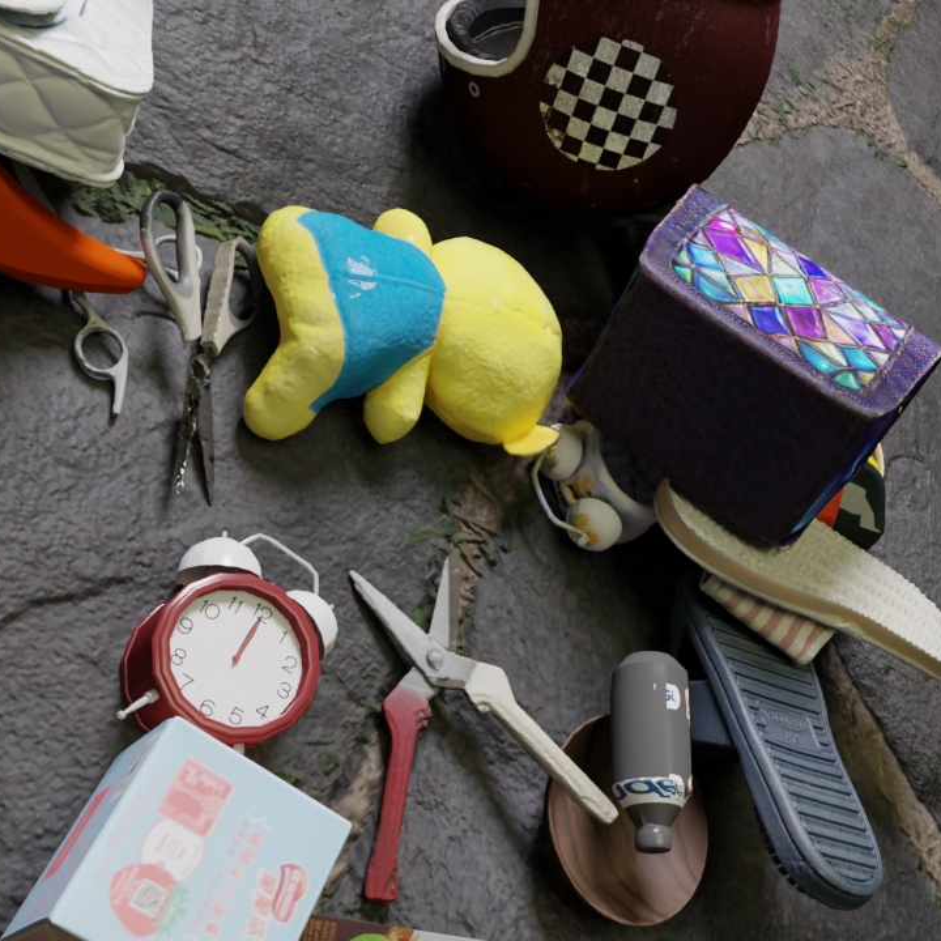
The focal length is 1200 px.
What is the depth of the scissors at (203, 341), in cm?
64.5
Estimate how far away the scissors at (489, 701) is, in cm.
65.0
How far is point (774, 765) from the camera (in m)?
0.709
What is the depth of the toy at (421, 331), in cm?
71.7
